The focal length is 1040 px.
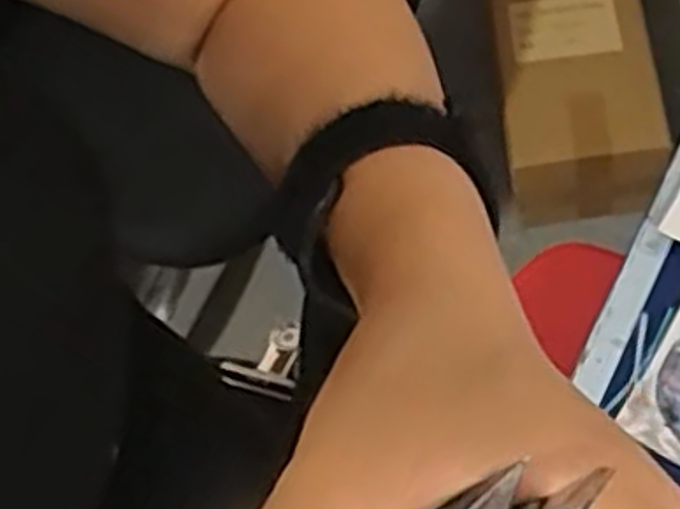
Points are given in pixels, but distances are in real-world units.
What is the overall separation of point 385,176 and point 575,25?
1.20 meters

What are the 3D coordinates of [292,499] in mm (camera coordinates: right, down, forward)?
(-8, 42, 189)

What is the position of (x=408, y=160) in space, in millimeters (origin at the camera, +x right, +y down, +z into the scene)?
(17, -24, 263)

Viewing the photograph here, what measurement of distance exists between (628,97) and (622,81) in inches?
1.05

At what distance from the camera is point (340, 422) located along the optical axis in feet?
0.66

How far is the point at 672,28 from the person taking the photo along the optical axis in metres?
1.52

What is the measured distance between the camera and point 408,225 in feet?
0.80

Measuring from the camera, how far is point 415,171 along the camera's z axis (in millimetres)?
259

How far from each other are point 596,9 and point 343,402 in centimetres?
126.9

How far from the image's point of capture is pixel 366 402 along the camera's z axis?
0.666ft

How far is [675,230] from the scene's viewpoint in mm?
555

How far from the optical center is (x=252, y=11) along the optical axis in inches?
13.00

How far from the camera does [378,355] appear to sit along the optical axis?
0.21 meters

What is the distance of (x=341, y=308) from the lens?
0.28 metres

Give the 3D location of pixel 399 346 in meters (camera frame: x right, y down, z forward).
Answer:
(0.012, 0.018, 0.210)
